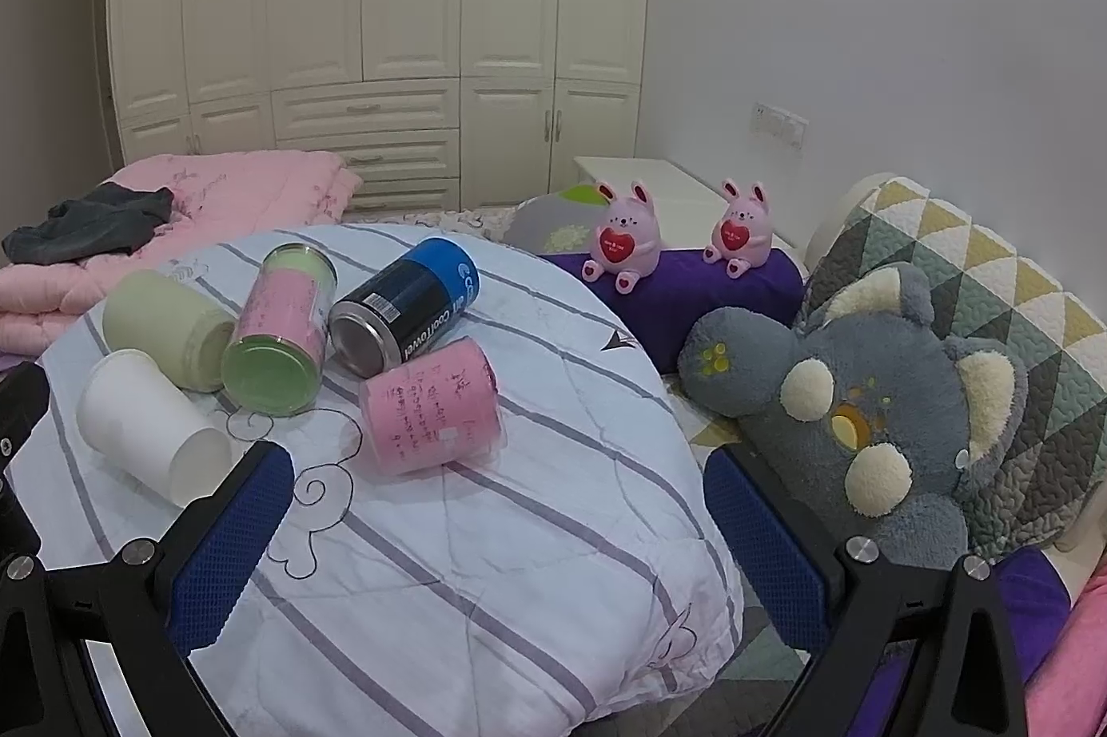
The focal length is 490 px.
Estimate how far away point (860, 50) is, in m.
0.764
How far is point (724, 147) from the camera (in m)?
1.397
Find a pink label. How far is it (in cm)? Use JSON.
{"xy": [288, 306], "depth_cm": 29.5}
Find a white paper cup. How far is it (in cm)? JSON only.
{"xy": [133, 414], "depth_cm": 20.5}
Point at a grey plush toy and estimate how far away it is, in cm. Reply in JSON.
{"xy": [879, 421], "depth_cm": 46.2}
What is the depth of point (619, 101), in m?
1.944
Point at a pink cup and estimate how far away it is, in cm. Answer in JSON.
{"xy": [431, 410], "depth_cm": 23.6}
